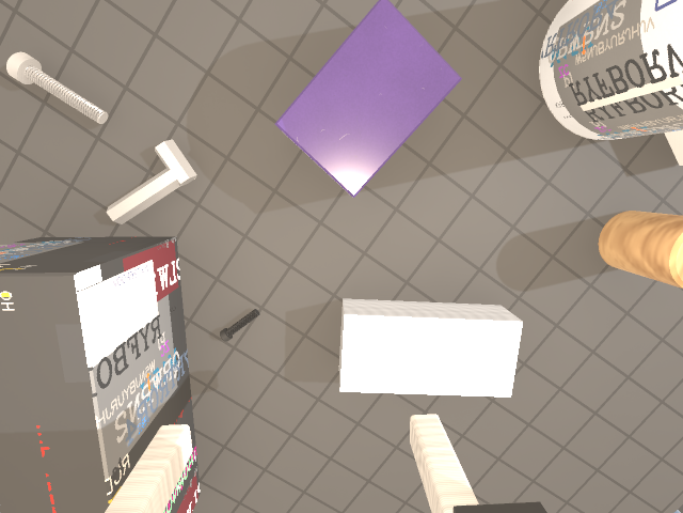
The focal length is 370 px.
Quick one: depth of the hex key near <155, 185> in m? 0.163
Estimate how far from the lens the box near <89, 370> is. Give it in m. 0.113
Depth comparison between the block near <428, 348> and the spot at pixel <366, 168>: which is farther? block near <428, 348>
Please compute the straight-line distance between the hex key near <155, 185> and the bolt near <238, 325>. Give it in m. 0.074
depth from camera for the bolt near <238, 325>
Give it in m. 0.181
Between the cylinder near <645, 245> and the block near <428, 348>, what's the distance in m? 0.099
Which would the camera see as farther away: the spot at pixel <417, 352> or the spot at pixel <121, 249>? spot at pixel <417, 352>
Tell me the distance from the viewpoint to the cylinder near <645, 245>. Give it in m. 0.154
